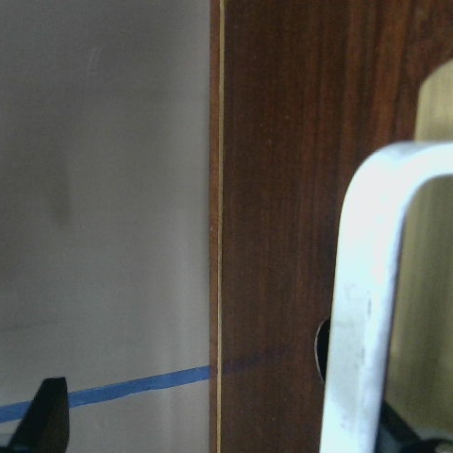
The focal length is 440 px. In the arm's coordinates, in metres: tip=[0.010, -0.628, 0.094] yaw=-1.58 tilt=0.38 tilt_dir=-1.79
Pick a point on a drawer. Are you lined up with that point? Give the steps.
Drawer: at (274, 189)
Going straight down, the gripper lands at: (122, 298)
Offset right in the image ≈ 0.056 m
Offset up in the image ≈ 0.066 m
Image right, in the arm's axes = (cos(yaw), sin(yaw)) = (cos(-1.58), sin(-1.58)) = (-0.009, -1.000)
Image up, in the arm's axes = (-sin(yaw), cos(yaw)) = (1.000, -0.009)
Move = offset right × image right + offset up × image up = 0.056 × (-0.009, -1.000) + 0.066 × (1.000, -0.009) = (0.065, -0.057) m
Target = tip + move = (0.010, -0.628) + (0.065, -0.057) = (0.075, -0.685) m
Distance to move = √(0.065² + (-0.057)²) = 0.086 m
Lined up (within 0.02 m)? 0.086 ≥ 0.02, so no
